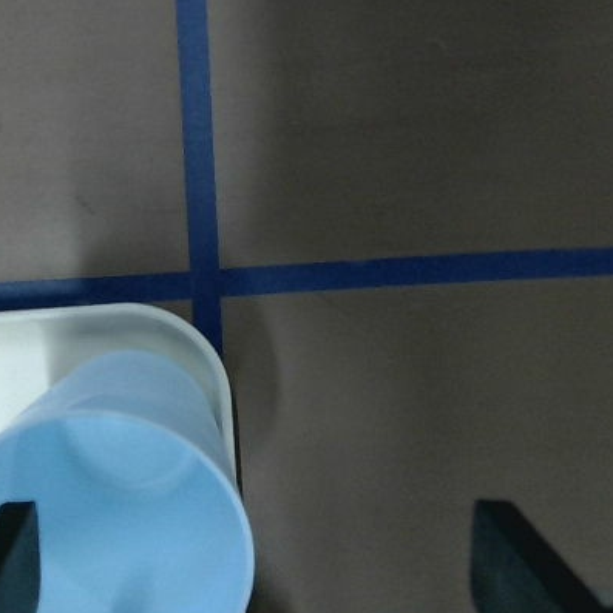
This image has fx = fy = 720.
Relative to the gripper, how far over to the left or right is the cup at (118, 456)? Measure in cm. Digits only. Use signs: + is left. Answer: 4.4
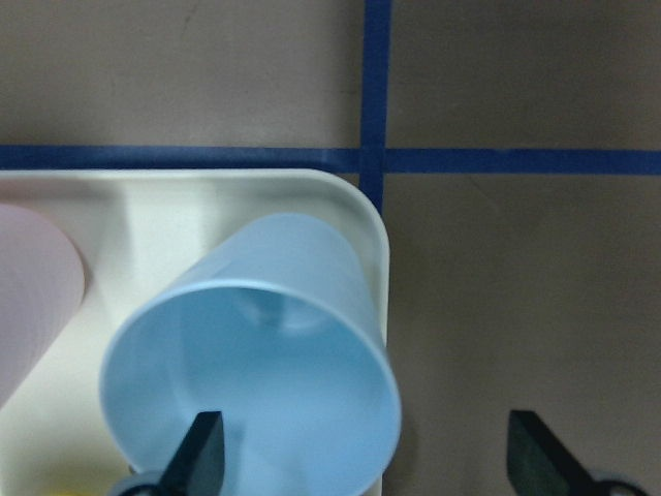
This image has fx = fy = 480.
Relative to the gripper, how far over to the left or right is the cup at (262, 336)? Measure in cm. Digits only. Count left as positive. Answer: 4.1
